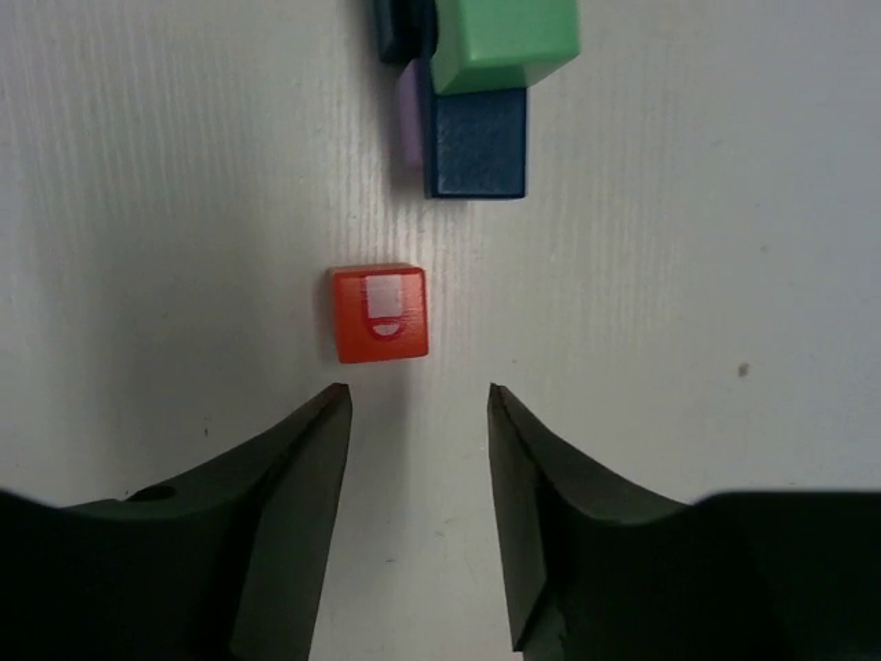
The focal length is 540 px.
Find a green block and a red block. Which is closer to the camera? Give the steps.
Green block: at (497, 44), depth ~ 12.1 cm
Red block: at (380, 309), depth ~ 17.3 cm
Depths: 12.1 < 17.3
Answer: green block
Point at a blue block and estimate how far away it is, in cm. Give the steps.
Pixel: (475, 134)
Endpoints: (421, 100), (527, 100)
Size in pixels = 527 - 421 = 106 px
Real size ~ 3.1 cm
Distance = focal length * real size / size in pixels = 540 * 3.1 / 106 = 15.8 cm
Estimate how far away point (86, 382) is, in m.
0.182
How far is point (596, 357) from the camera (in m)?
0.228
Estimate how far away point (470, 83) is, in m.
0.136
